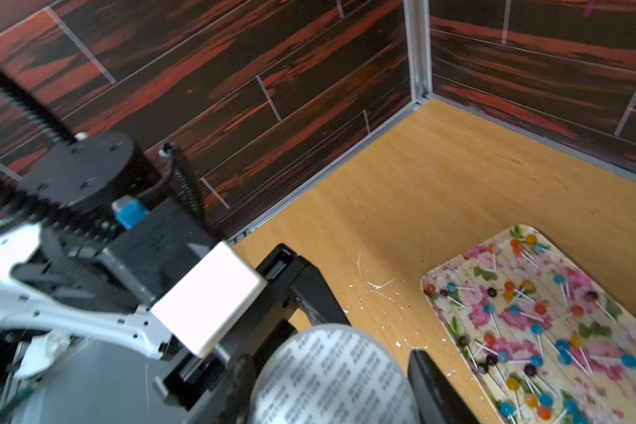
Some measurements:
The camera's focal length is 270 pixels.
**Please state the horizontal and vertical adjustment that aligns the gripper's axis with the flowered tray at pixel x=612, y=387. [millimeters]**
347 millimeters right, 235 millimeters down

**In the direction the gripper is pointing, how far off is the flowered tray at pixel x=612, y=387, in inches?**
~5.8 inches

